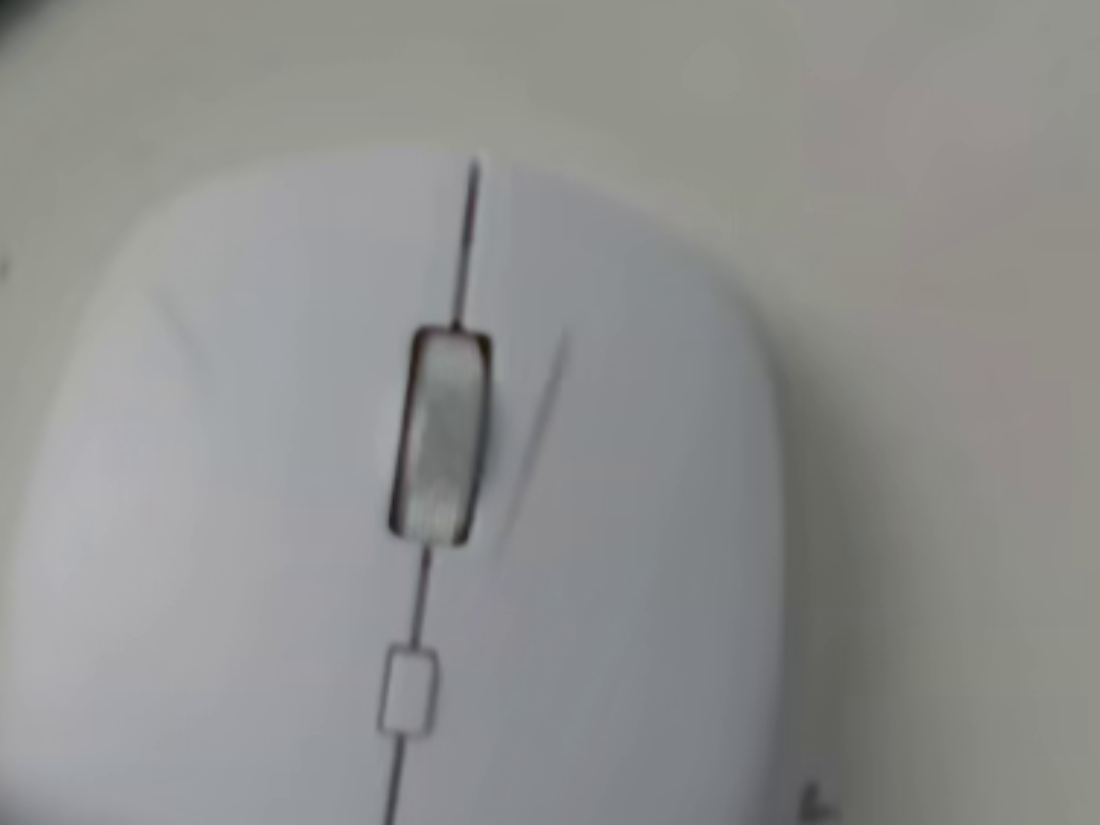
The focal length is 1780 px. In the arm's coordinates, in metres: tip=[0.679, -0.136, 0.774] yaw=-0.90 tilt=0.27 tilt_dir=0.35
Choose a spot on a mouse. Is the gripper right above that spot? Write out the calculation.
Mouse: pixel (387, 726)
Spot straight below the gripper: (462, 645)
Error right in the image ≈ -0.006 m
Error up in the image ≈ -0.007 m
Image right, in the arm's axes = (cos(yaw), sin(yaw)) = (cos(-0.90), sin(-0.90)) = (0.622, -0.783)
Image up, in the arm's axes = (-sin(yaw), cos(yaw)) = (0.783, 0.622)
Move = error right * image right + error up * image up = -0.006 * (0.622, -0.783) + (-0.007) * (0.783, 0.622) = (-0.009, 0.000) m
New position = tip + move = (0.679, -0.136) + (-0.009, 0.000) = (0.670, -0.136) m
Distance to move = sqrt((-0.009)^2 + 0.000^2) = 0.009 m
Lined up (within 0.02 m)? 0.009 < 0.02, so yes
